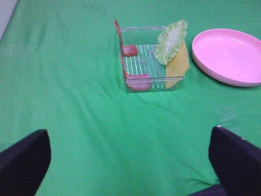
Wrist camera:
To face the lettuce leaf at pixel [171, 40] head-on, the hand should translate 11.0 cm right and 0.7 cm up.
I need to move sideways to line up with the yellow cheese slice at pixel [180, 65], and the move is 11.8 cm right.
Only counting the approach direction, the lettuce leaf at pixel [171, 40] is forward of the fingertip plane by 41.0 cm.
